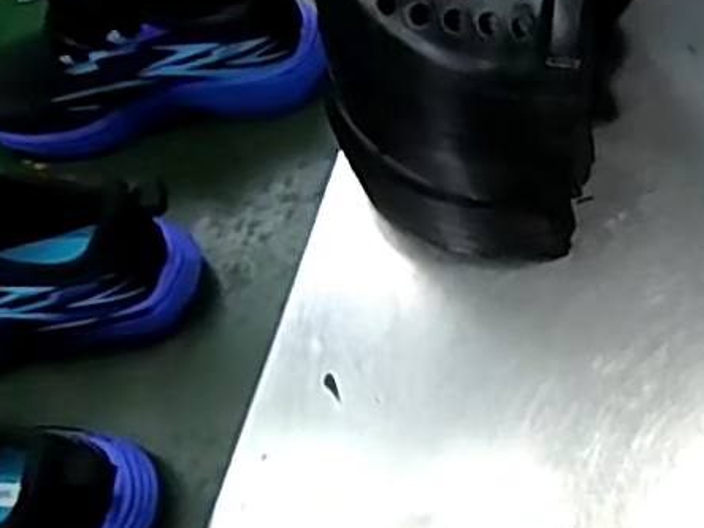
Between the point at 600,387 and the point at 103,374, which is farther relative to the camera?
the point at 103,374

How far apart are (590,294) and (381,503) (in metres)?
0.146

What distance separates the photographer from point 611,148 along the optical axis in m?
0.507

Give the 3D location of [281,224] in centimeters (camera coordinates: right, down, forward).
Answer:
(-3.7, -2.2, 55.8)

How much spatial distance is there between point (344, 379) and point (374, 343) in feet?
0.078

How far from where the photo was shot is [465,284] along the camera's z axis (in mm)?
487

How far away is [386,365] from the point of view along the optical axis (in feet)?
1.568

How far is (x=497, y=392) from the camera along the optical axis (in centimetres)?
45.9

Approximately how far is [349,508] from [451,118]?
186mm

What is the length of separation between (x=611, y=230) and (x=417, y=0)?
17.3 cm

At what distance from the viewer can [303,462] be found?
1.522 ft

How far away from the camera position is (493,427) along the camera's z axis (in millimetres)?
452

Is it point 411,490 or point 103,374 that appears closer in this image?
point 411,490

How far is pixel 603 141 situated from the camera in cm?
51.0

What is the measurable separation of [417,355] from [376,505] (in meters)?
0.077

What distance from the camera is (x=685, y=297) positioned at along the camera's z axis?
1.495ft

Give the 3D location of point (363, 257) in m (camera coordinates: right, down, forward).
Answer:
(0.008, -0.003, 0.508)

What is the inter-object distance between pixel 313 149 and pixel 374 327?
5.34 inches

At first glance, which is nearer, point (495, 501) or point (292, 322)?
point (495, 501)

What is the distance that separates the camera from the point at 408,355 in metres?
0.478

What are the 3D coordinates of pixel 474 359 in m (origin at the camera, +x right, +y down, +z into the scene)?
(0.061, 0.048, 0.470)
